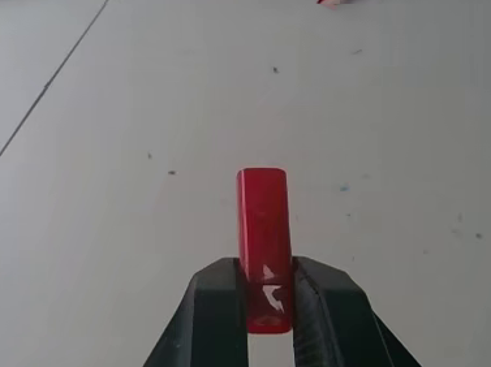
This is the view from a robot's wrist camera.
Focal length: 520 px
The distance between the lens and the small red cap is 9.9 centimetres.
Measured end to end, the small red cap is approximately 3.4 centimetres.
